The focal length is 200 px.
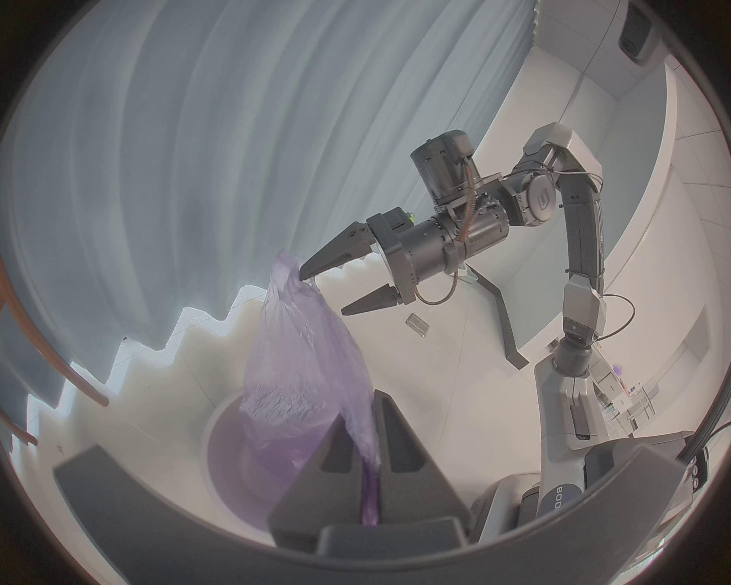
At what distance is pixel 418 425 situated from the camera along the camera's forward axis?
552mm

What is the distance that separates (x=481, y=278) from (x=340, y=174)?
1.915m

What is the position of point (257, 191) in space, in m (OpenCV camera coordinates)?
(-0.293, -0.273, 0.456)

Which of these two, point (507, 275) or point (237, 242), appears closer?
point (237, 242)

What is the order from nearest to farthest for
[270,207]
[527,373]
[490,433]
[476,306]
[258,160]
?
[258,160], [270,207], [490,433], [527,373], [476,306]

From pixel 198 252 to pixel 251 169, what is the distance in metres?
0.241

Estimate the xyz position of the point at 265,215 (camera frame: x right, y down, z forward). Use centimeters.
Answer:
(-29.2, -22.3, 51.8)

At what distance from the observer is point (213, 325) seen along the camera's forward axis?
0.543 m

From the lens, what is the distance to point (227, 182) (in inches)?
11.65

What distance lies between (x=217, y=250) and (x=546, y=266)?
1.978m

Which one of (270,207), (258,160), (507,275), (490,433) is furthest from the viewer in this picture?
(507,275)

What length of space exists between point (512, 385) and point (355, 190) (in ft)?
4.139

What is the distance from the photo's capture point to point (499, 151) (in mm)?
1404

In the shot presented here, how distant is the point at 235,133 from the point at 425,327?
101.6 cm

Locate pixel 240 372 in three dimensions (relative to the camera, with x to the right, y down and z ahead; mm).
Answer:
(-356, 228, 477)

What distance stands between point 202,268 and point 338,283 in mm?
615

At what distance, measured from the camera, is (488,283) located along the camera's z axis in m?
1.916

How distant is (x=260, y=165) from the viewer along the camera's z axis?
411 millimetres

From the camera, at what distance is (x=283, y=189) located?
474mm

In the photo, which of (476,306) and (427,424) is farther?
(476,306)

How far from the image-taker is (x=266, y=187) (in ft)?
1.528

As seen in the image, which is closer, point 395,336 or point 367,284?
point 395,336

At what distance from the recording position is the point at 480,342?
42.88 inches
